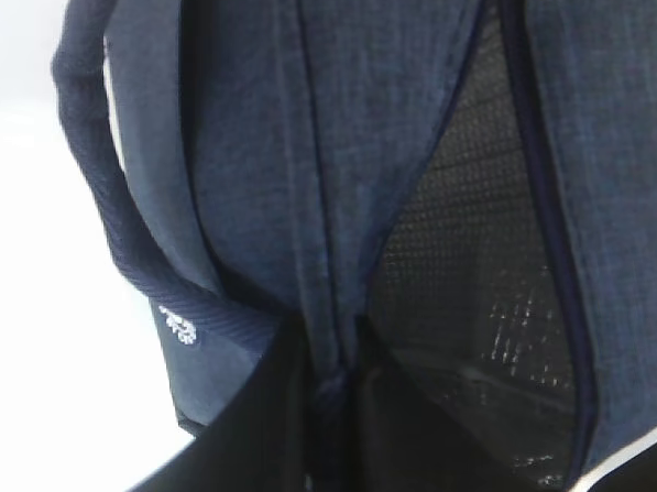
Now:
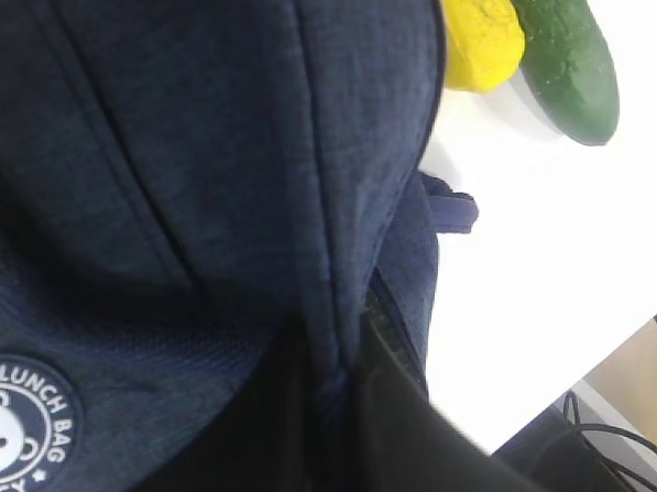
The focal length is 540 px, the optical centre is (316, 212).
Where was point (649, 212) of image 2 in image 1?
out of view
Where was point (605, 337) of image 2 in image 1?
out of view
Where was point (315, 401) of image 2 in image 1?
on the gripper
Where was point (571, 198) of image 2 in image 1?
out of view
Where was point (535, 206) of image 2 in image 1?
out of view
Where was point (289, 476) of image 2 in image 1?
on the gripper
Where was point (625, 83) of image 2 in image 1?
out of view
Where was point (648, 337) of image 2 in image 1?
out of view
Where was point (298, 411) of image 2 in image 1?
on the gripper
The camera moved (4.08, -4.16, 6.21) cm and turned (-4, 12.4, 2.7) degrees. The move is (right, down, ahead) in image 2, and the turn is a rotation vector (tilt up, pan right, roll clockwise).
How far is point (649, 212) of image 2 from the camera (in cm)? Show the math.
Match in image 1: out of view, so can't triangulate
Depth by eye ~ 32.0 cm
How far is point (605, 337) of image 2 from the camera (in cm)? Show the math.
Match in image 1: out of view, so can't triangulate
Depth by eye ~ 32.1 cm
